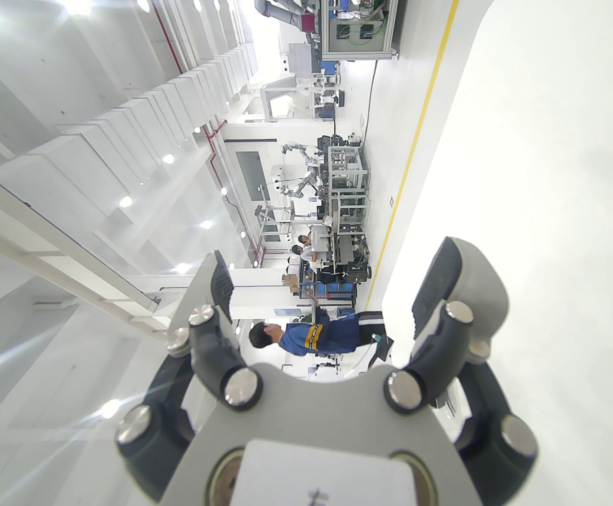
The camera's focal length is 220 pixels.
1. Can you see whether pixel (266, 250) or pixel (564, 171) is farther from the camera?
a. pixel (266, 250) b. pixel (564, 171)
a. pixel (266, 250)
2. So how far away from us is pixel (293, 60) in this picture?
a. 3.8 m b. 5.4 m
b. 5.4 m
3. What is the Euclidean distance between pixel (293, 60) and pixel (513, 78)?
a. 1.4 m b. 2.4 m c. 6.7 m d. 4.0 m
c. 6.7 m
